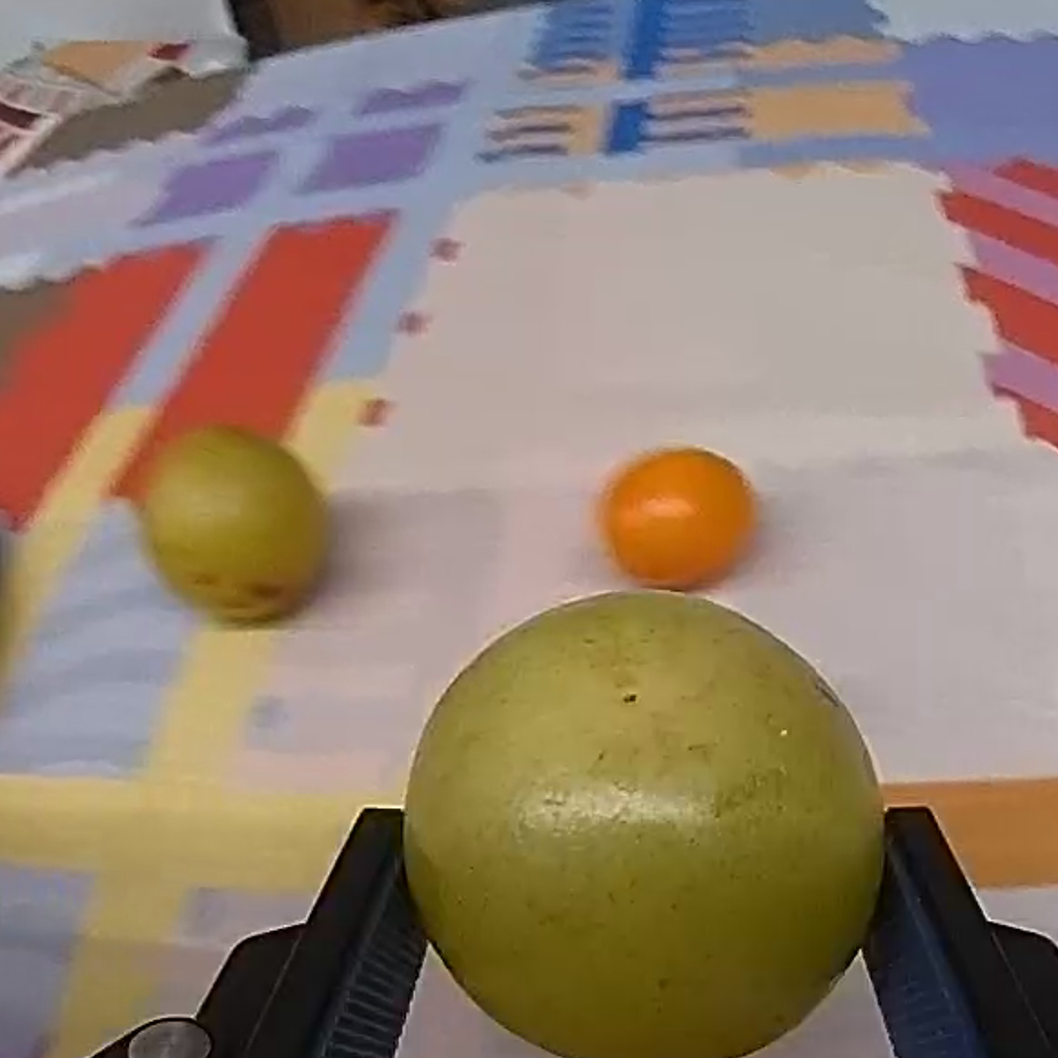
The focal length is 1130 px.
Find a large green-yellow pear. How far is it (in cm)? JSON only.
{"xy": [641, 829], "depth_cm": 9.3}
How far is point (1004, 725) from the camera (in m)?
0.227
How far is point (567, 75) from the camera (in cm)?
52.4
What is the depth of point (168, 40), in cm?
151.7
